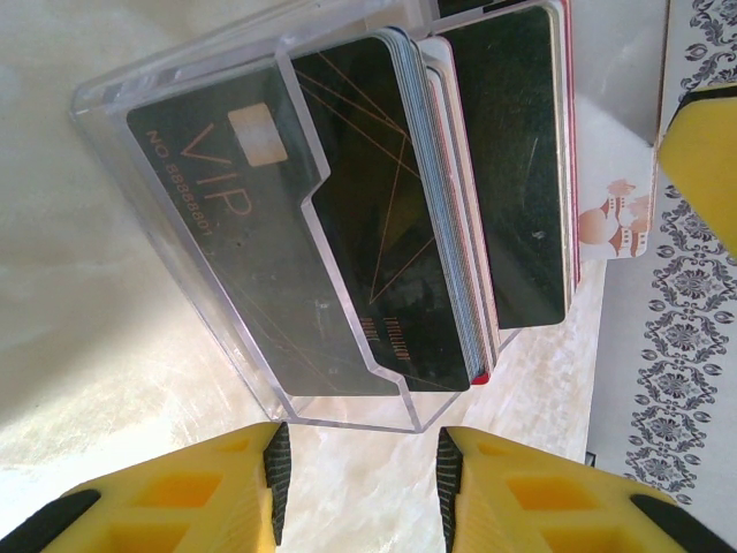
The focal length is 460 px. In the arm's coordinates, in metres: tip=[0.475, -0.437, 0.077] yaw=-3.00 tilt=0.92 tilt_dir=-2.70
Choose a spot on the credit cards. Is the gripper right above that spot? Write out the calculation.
Credit cards: pixel (402, 196)
Where the gripper would land: (217, 376)
Gap right in the image ≈ 0.006 m
Gap up in the image ≈ 0.051 m
Image right, in the arm's axes = (cos(yaw), sin(yaw)) = (cos(-3.00), sin(-3.00)) = (-0.990, -0.141)
Image up, in the arm's axes = (-sin(yaw), cos(yaw)) = (0.141, -0.990)
Move = gap right × image right + gap up × image up = 0.006 × (-0.990, -0.141) + 0.051 × (0.141, -0.990) = (0.001, -0.051) m
Target = tip + move = (0.475, -0.437) + (0.001, -0.051) = (0.476, -0.488) m
Distance to move = √(0.001² + (-0.051)²) = 0.051 m
Lined up (within 0.02 m)? 0.051 ≥ 0.02, so no
